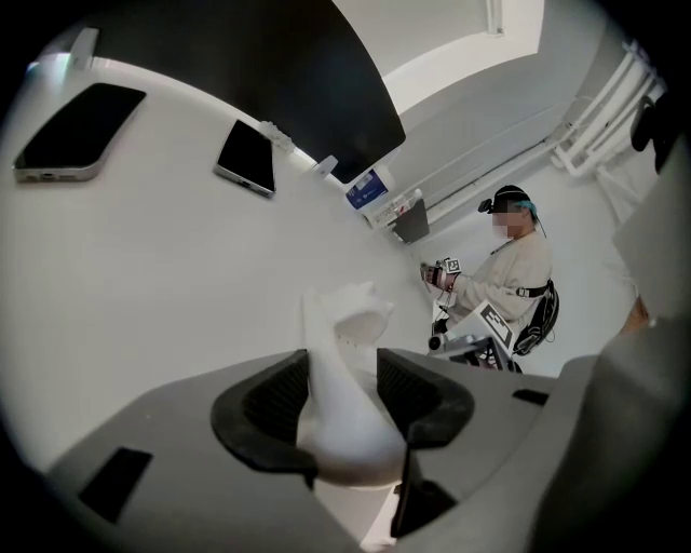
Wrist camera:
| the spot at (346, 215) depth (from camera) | 38.9 centimeters. |
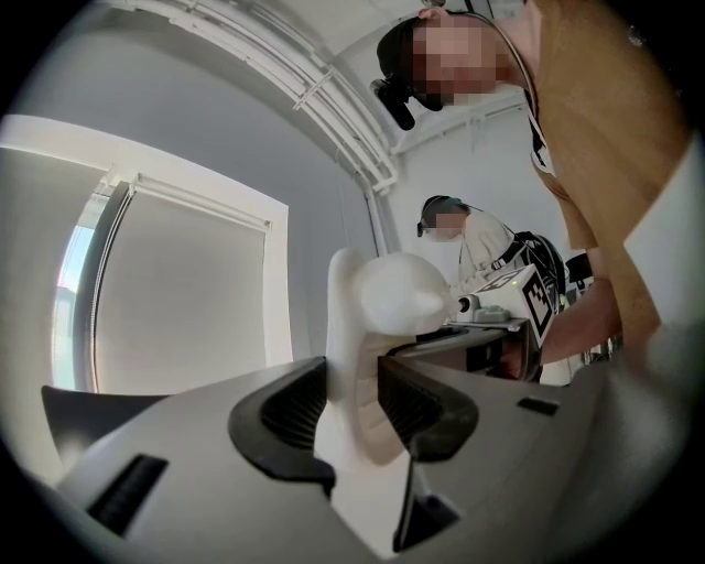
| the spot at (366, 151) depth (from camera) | 155.5 centimeters. |
